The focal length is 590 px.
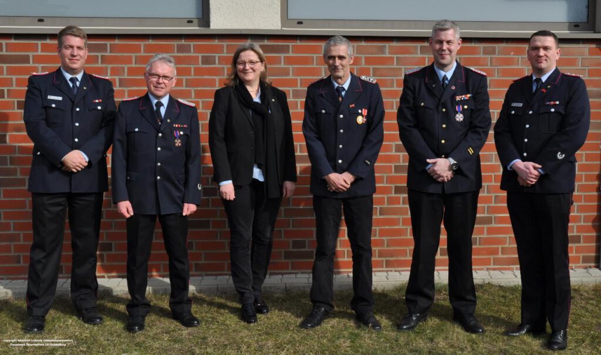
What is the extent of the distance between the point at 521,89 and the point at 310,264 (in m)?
2.34

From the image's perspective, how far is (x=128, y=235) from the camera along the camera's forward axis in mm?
3986

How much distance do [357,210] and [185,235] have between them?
122 centimetres

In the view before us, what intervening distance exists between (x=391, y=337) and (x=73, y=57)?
283 centimetres

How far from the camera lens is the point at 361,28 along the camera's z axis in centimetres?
502

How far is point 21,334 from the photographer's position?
387 centimetres

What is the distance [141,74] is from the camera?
4879 millimetres

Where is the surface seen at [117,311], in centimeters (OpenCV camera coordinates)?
(-136, 99, 435)

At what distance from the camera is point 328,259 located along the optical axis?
4078mm

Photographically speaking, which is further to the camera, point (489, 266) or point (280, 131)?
point (489, 266)

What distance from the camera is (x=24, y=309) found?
14.4 feet

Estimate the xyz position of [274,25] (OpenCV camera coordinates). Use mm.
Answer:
(-218, -1268, 4887)

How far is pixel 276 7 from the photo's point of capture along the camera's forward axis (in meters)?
4.87

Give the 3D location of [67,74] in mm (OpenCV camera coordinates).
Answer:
(-1600, -706, 4027)

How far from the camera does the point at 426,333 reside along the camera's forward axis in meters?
3.91

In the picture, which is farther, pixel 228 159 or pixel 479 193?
pixel 479 193

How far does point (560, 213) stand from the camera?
12.1 ft

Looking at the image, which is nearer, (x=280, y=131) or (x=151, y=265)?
(x=280, y=131)

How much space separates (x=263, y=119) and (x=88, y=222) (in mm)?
1423

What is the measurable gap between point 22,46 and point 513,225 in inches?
159

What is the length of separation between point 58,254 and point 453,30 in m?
3.08
